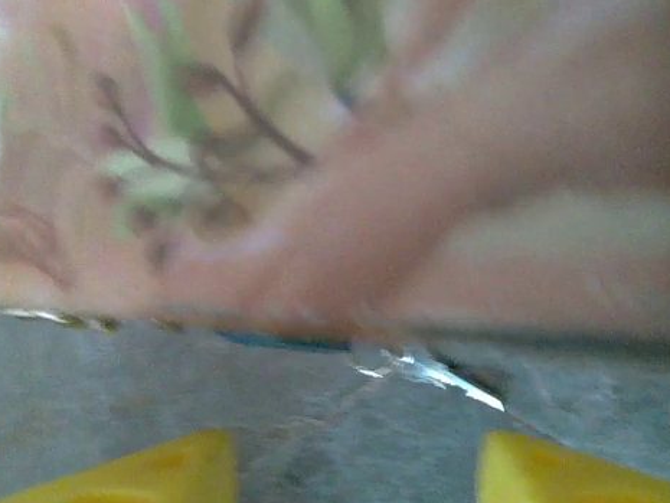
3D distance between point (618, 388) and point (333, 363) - 74 millimetres
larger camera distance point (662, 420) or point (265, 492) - point (265, 492)
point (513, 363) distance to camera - 119 millimetres
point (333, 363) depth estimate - 155 millimetres
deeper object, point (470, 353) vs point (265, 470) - point (265, 470)
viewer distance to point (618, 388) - 104 millimetres
